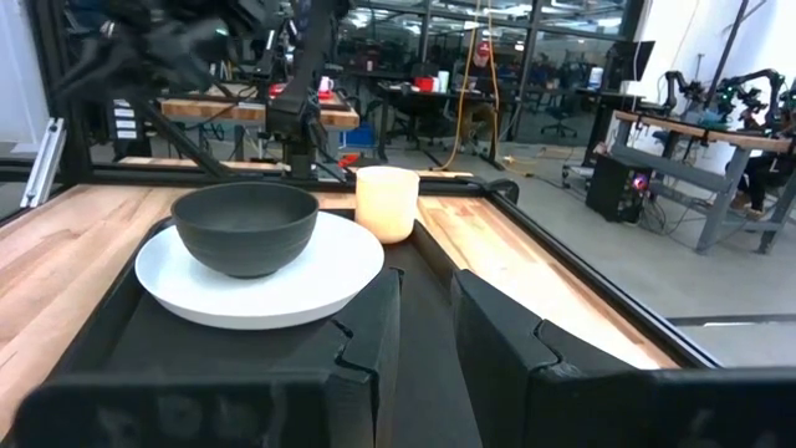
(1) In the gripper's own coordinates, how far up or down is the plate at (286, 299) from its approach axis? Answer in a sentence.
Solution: The TCP, moving up or down in the tool frame to center on the plate at (286, 299), needs to go 153 mm down.
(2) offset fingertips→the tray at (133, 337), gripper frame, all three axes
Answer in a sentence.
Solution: I can touch the tray with my fingertips by moving 231 mm left, 152 mm down and 186 mm forward.
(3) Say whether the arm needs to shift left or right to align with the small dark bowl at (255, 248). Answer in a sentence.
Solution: Compared with the jaws, the small dark bowl is off to the left.
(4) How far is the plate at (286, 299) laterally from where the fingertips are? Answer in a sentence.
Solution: The left-right offset of the plate with respect to the end effector is 118 mm left.
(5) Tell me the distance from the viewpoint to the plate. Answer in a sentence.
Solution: The depth of the plate is 398 mm.
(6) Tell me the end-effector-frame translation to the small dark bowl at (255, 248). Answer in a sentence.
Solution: Using the gripper's own axes, the move from the fingertips to the small dark bowl at (255, 248) is 144 mm left, 100 mm down and 256 mm forward.
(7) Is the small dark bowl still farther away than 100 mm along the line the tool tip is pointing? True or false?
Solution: True
